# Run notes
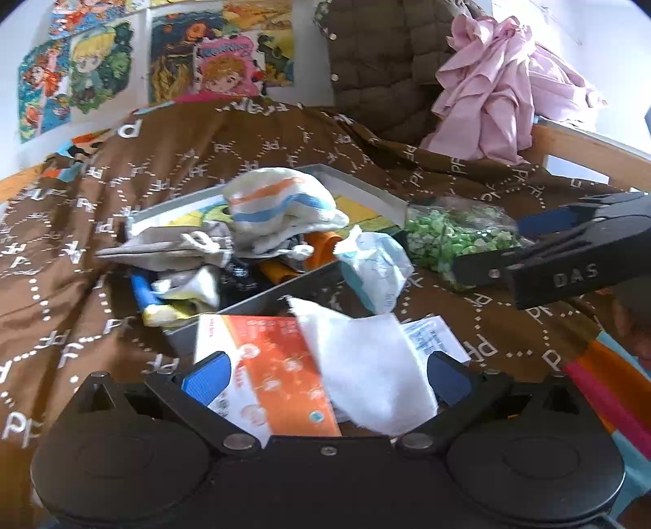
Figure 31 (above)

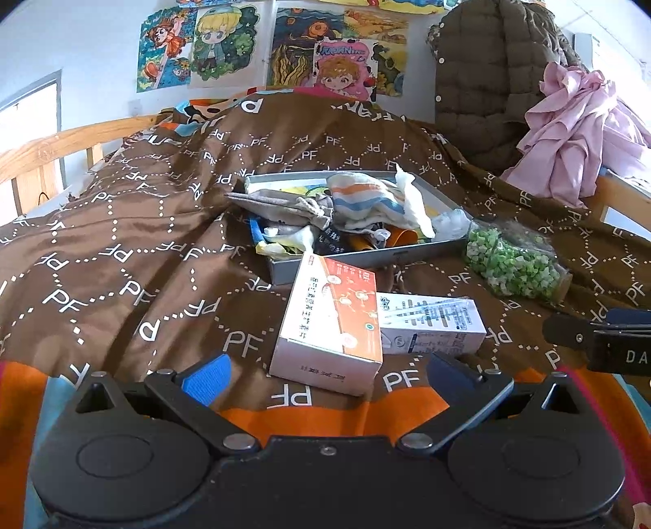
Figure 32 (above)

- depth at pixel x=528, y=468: 4 cm
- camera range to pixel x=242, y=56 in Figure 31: 81 cm
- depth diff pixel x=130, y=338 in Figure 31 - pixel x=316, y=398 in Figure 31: 6 cm
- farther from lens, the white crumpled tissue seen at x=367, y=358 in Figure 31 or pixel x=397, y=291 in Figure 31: pixel x=397, y=291 in Figure 31
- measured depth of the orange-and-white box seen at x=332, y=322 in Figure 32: 23 cm
